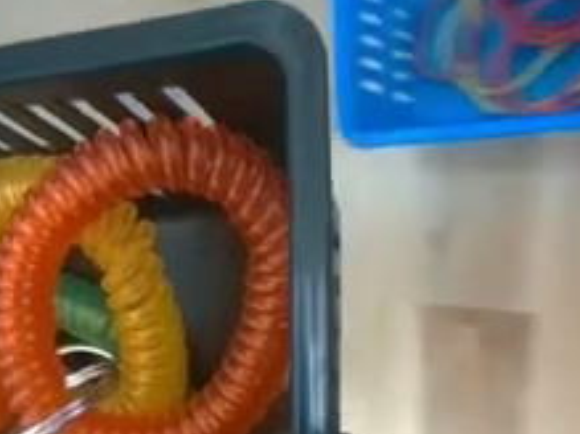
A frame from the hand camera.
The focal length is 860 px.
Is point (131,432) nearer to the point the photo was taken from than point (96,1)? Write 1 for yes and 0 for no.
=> 1
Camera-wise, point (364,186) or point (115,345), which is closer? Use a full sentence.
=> Looking at point (364,186) and point (115,345), the camera sits closer to point (115,345).
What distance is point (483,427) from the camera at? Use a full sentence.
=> Point (483,427) appears at a camera distance of 30.4 centimeters.
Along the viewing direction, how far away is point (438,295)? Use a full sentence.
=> The camera sees point (438,295) at a depth of 31.3 centimeters.
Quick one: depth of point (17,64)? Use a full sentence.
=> The range from the camera to point (17,64) is 11.2 centimeters.
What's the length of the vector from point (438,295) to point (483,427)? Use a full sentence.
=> Measured point to point, point (438,295) and point (483,427) are 5.0 centimeters apart.
